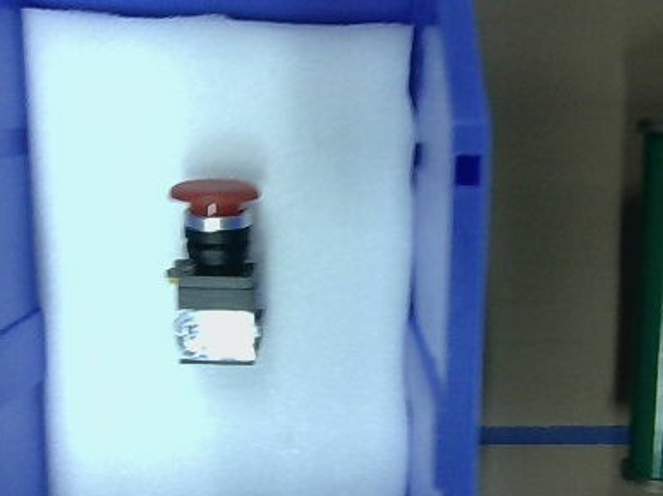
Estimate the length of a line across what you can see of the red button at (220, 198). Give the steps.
Physical span ≈ 3.4 cm
Edge pixels: (172, 198), (256, 198)
Span in the image = 256 − 172 = 84 px
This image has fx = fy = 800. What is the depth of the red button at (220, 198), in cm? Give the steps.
Depth = focal length × physical span / span in the image = 800 × 3.4 / 84 = 32.4 cm
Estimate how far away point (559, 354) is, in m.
0.406
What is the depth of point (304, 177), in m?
0.359
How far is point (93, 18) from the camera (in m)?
0.346
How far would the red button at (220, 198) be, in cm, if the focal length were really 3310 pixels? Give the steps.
Depth = focal length × physical span / span in the image = 3310 × 3.4 / 84 = 134.0 cm
